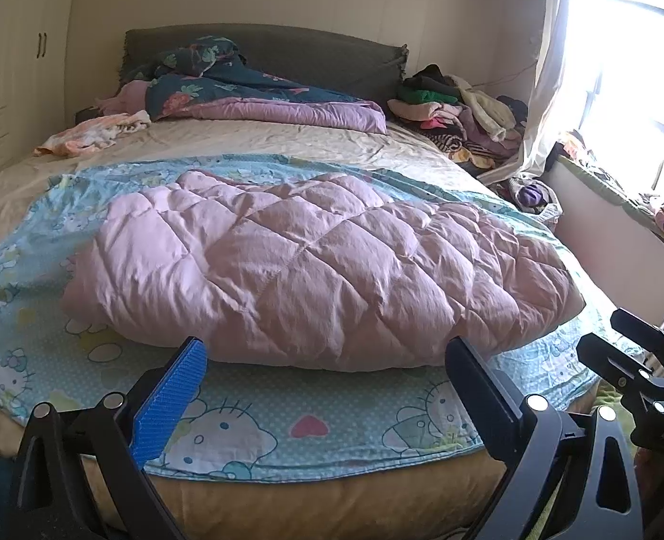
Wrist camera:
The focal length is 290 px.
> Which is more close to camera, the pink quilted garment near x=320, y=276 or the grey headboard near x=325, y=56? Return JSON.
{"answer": "pink quilted garment"}
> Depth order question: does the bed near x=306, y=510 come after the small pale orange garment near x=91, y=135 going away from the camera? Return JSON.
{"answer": false}
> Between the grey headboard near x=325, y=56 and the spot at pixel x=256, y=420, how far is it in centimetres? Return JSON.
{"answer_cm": 220.1}
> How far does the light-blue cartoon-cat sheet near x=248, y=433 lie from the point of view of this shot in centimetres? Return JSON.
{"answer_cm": 20.5}
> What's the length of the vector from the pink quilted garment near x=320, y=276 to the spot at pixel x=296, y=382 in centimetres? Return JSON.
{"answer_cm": 10.3}
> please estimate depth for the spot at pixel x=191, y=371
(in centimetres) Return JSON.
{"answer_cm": 9.1}
